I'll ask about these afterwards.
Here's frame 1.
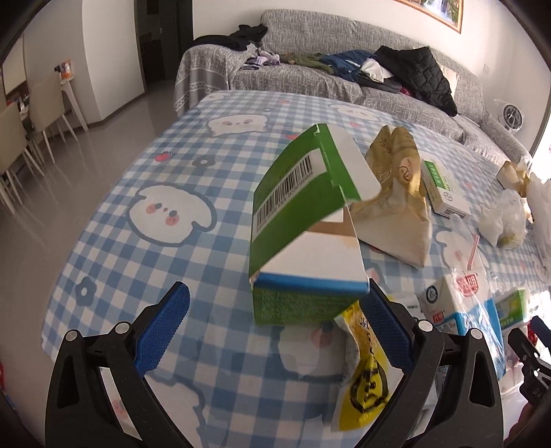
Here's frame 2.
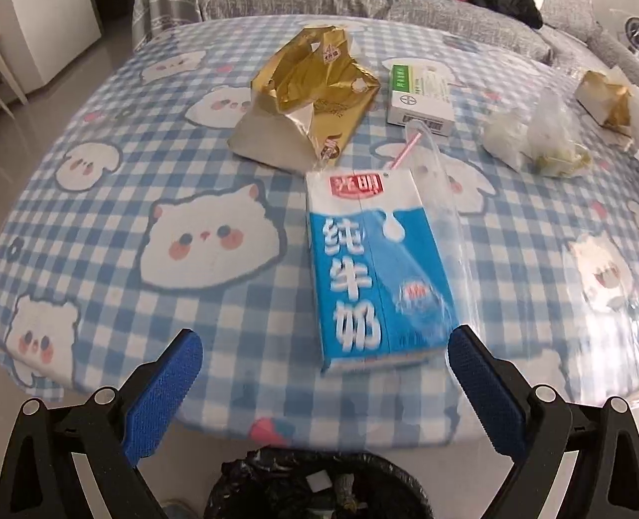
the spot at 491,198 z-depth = 0.224 m
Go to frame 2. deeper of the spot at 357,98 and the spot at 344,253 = the spot at 357,98
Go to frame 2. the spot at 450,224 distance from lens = 0.210 m
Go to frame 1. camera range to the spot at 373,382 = 0.091 m
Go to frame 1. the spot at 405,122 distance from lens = 0.411 m
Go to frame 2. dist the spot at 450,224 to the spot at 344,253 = 0.106 m
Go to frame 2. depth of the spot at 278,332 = 0.172 m
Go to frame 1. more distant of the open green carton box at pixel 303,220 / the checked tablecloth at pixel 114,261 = the checked tablecloth
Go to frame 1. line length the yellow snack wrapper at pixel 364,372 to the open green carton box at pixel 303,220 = 0.110 m
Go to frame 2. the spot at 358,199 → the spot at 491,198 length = 0.137 m
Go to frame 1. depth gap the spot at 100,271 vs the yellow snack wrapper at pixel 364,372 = 0.050 m
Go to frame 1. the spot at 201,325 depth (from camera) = 0.132 m
